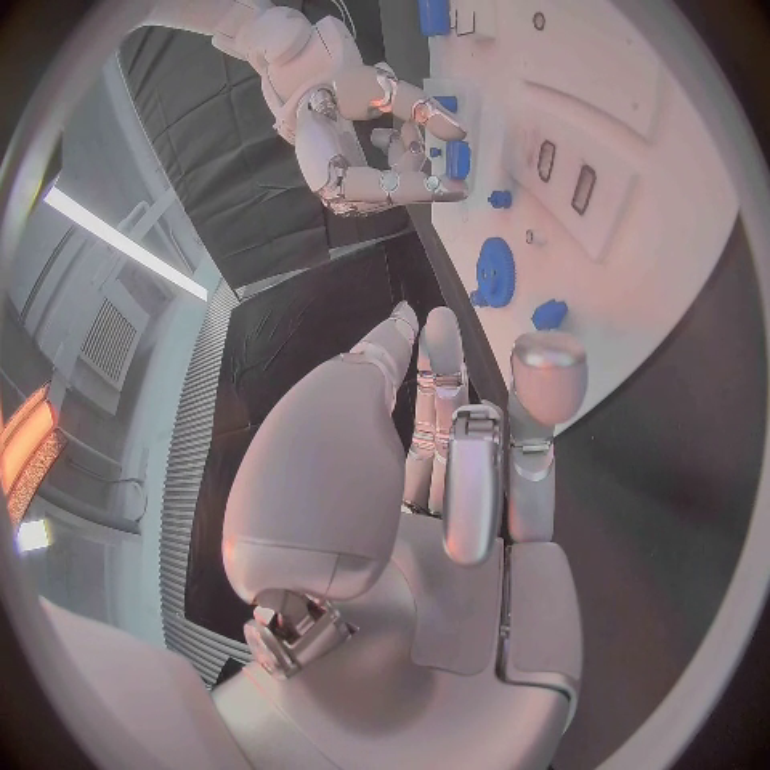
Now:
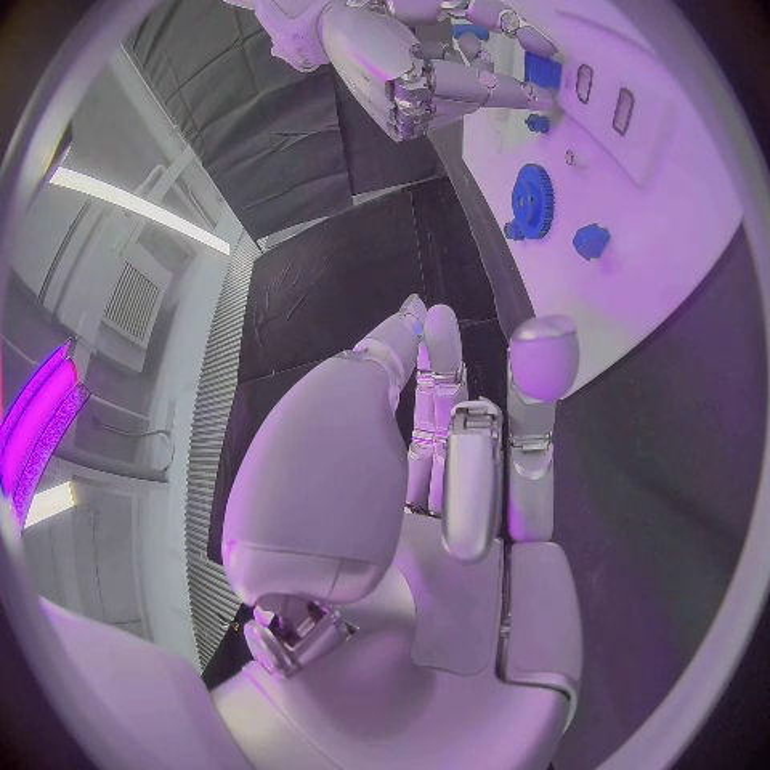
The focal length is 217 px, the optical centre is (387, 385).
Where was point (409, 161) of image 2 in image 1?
[383, 216]
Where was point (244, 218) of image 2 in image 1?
[223, 267]
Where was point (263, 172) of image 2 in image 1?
[244, 223]
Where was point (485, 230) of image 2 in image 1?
[453, 291]
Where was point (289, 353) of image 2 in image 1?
[266, 406]
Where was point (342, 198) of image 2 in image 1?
[319, 251]
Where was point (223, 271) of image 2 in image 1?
[201, 318]
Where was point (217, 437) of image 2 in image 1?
[191, 490]
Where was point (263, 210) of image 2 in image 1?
[243, 260]
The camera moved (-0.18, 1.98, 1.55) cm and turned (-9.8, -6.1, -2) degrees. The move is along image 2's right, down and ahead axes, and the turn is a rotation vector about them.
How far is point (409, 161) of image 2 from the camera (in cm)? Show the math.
Match in image 1: (383, 216)
Lens distortion: too large to triangulate
Depth ≈ 102.2 cm
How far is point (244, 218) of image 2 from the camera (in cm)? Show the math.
Match in image 1: (223, 267)
Lens distortion: too large to triangulate
Depth ≈ 103.8 cm
